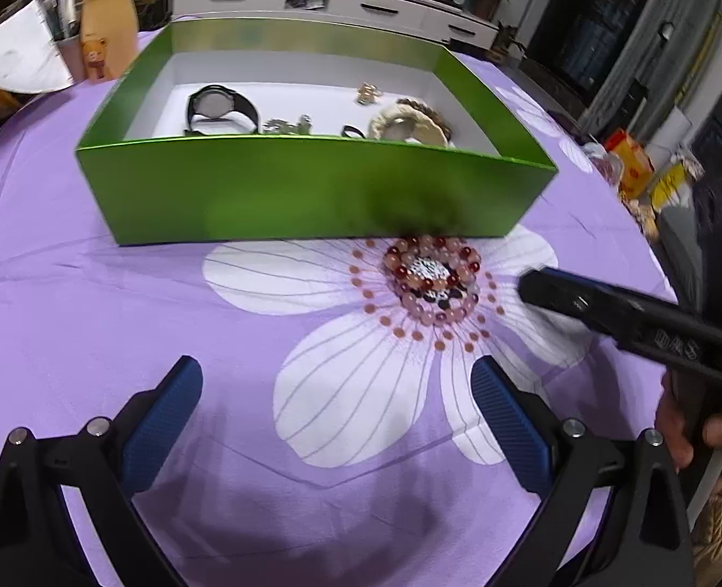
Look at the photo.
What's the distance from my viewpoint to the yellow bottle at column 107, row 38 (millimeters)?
185
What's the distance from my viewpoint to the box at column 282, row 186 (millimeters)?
149
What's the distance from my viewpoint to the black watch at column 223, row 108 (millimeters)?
214
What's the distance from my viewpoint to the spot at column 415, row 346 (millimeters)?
177
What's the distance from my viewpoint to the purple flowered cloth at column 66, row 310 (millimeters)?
127
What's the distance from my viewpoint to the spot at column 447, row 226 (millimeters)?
211
